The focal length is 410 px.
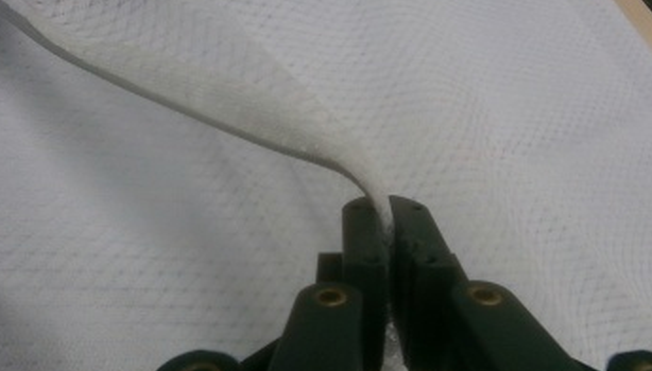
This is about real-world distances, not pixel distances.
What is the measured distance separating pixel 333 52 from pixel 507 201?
12.4 centimetres

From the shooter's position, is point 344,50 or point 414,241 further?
point 344,50

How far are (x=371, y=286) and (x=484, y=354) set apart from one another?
0.03 m

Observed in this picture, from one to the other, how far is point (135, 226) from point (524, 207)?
0.19 metres

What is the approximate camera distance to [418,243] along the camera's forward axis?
3.28 inches

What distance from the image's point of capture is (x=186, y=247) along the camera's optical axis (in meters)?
0.17

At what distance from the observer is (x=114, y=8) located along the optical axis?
0.18m

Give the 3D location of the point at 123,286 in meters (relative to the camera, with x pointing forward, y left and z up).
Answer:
(0.155, 0.076, -0.038)

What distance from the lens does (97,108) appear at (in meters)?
0.18

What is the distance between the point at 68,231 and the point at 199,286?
53mm

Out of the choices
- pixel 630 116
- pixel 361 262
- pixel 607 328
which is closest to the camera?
pixel 361 262

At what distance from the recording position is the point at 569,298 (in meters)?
0.20

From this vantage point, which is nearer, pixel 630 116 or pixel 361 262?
pixel 361 262

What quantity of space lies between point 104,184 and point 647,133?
331 mm

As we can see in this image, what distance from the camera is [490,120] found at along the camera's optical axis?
23.9 centimetres

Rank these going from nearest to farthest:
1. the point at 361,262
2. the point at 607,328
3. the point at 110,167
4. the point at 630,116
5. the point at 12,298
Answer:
the point at 361,262 → the point at 12,298 → the point at 110,167 → the point at 607,328 → the point at 630,116

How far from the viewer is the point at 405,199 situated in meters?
0.11

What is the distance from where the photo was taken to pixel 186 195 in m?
0.18

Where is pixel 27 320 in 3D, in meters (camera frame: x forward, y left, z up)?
(0.144, 0.103, -0.047)

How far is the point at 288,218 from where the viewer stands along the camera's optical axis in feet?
0.59

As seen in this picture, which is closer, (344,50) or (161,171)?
(161,171)

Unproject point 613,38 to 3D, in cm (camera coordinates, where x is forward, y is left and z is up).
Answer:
(30.6, -21.9, 11.2)

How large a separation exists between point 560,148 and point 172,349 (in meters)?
0.24
